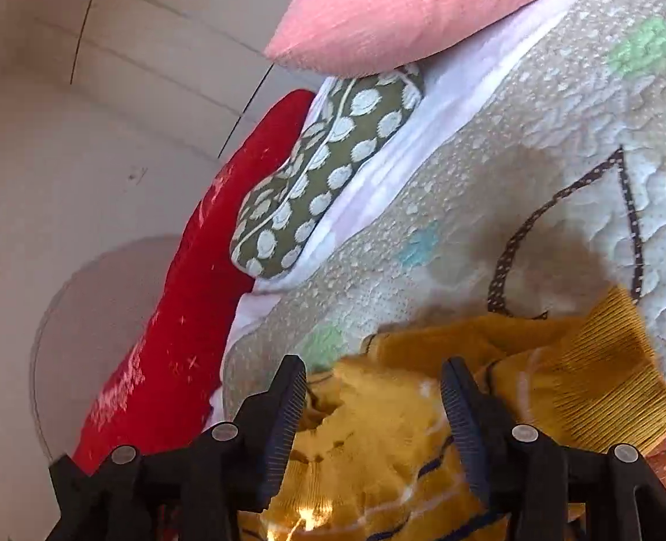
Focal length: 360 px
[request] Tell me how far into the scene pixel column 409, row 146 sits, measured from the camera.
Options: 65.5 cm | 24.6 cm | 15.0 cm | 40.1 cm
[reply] 40.1 cm
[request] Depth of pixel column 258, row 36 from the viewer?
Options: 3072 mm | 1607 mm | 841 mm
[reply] 1607 mm
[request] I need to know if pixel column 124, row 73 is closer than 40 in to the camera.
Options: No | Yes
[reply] No
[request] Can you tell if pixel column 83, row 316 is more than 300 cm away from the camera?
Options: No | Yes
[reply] No
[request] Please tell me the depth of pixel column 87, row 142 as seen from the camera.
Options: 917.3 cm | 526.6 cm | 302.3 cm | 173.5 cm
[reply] 173.5 cm
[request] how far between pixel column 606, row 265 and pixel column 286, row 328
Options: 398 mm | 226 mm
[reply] 398 mm
